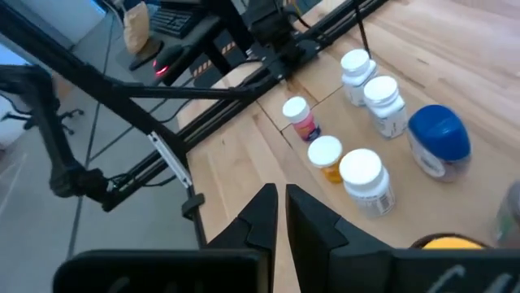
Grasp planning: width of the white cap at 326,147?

4.3 centimetres

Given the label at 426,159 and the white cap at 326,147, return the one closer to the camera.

The label

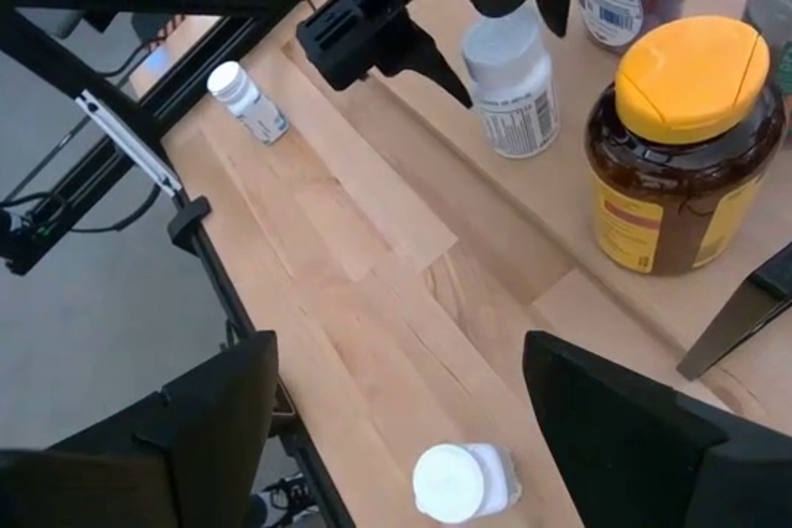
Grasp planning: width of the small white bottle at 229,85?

3.6 centimetres

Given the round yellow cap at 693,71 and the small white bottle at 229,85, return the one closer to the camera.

The round yellow cap

